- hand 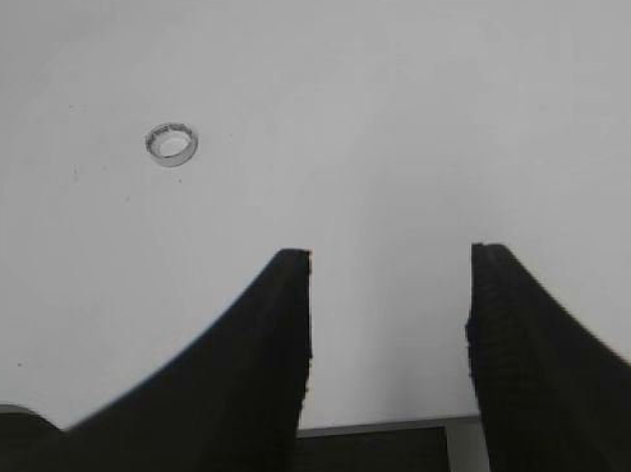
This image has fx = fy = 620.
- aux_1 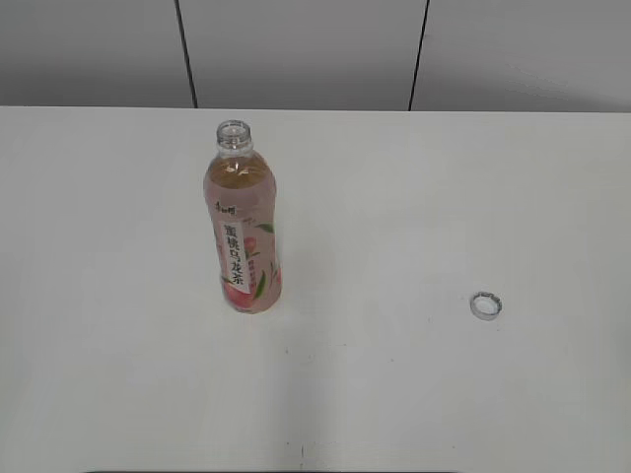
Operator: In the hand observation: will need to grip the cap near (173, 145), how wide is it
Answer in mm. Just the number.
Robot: 34
